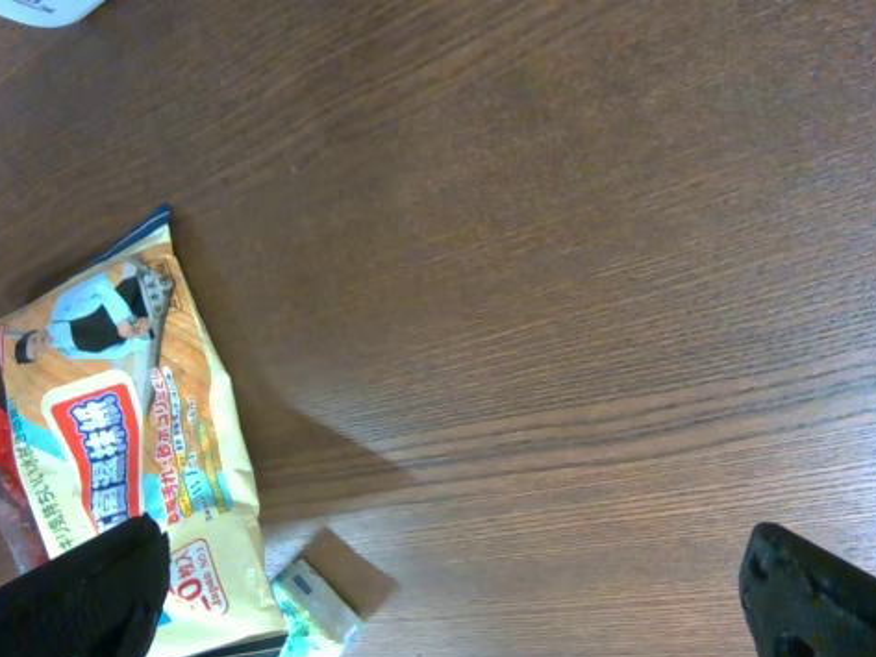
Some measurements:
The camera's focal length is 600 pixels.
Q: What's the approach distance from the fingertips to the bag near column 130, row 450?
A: About 17.2 cm along the axis.
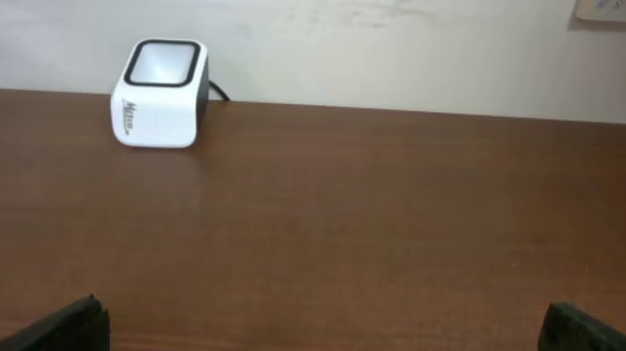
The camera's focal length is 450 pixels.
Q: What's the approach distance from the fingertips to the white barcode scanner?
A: About 38.9 cm along the axis.
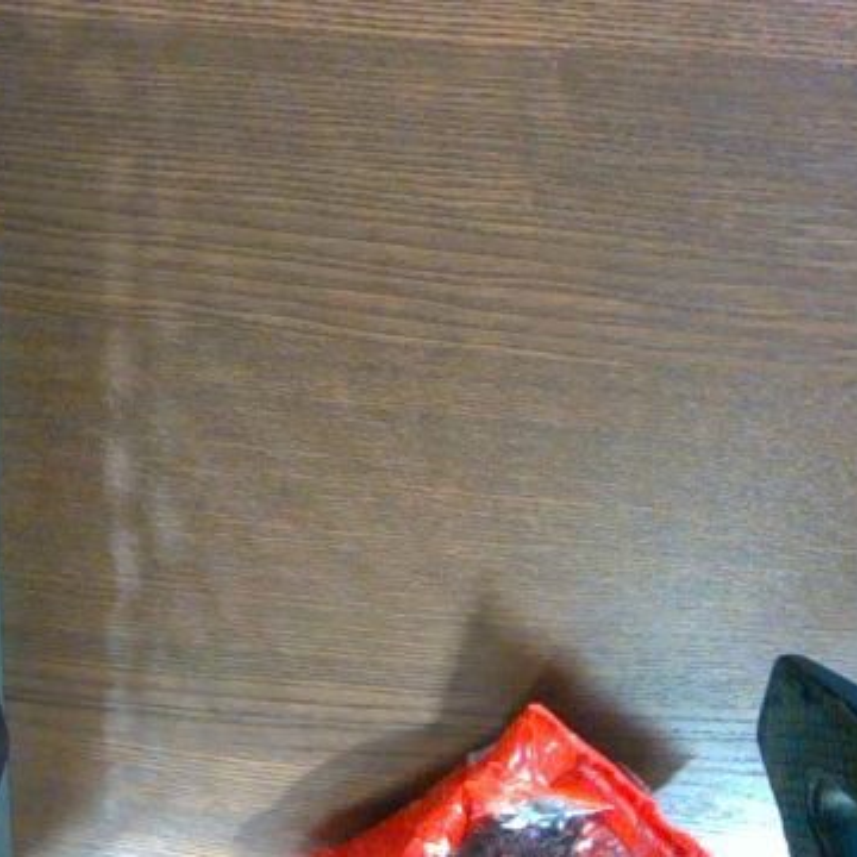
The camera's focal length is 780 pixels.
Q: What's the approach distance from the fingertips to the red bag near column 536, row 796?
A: About 12.0 cm along the axis.
